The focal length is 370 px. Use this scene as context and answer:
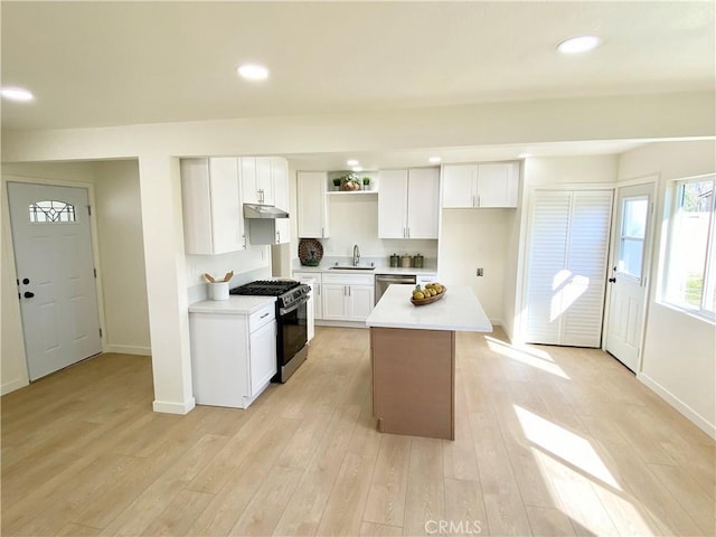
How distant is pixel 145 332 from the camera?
4.45m

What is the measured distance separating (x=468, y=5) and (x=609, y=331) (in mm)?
4449

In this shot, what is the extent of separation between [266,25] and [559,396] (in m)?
3.63

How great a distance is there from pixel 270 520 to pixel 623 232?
455 centimetres

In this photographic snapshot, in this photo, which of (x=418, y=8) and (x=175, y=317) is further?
(x=175, y=317)

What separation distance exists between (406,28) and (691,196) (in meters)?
3.25

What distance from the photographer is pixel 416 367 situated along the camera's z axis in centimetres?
274

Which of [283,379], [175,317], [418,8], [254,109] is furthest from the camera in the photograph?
[283,379]

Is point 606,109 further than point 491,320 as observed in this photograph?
No

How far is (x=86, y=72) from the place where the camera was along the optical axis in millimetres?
1897

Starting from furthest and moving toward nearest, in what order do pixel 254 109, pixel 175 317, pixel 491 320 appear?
pixel 491 320 > pixel 175 317 > pixel 254 109

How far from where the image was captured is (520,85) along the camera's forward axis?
2078mm

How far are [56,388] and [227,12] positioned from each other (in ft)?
12.9

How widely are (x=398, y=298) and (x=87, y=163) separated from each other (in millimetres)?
3821

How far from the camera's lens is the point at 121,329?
14.8 ft

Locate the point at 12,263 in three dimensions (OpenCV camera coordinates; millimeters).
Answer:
(-3303, -48, 3523)

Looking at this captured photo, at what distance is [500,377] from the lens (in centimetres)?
379

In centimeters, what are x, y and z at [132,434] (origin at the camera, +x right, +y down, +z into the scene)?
(-172, 127, 282)

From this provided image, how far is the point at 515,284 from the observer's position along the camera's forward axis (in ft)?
15.6

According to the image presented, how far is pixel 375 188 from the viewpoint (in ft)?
18.4

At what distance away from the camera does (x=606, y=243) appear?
14.5 feet

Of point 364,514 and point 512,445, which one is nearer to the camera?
point 364,514

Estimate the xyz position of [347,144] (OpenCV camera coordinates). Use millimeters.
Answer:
(-75, -876, 2609)
